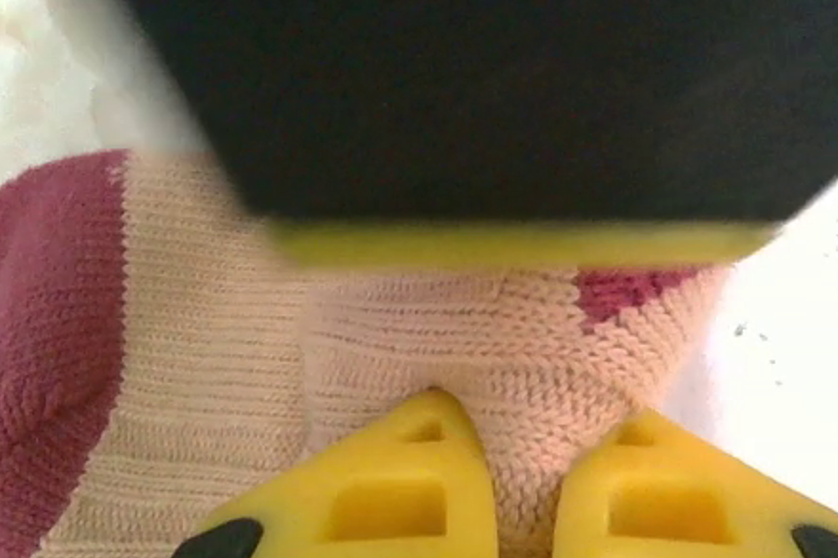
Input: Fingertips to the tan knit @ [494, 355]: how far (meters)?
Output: Approximately 0.022 meters.
